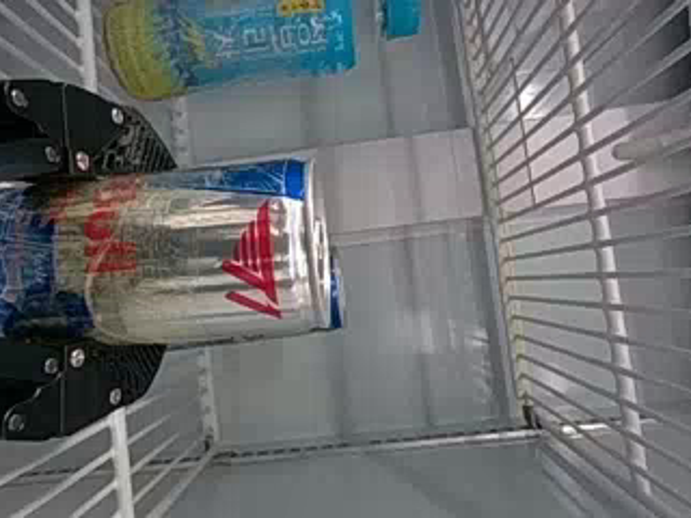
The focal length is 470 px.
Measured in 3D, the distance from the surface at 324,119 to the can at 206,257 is 35.5 cm.
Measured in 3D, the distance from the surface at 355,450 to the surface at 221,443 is 12.5 cm.
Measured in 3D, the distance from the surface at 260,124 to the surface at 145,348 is 34.1 cm.
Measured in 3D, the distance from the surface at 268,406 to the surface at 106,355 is 31.5 cm.
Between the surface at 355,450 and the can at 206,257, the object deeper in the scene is the surface at 355,450.
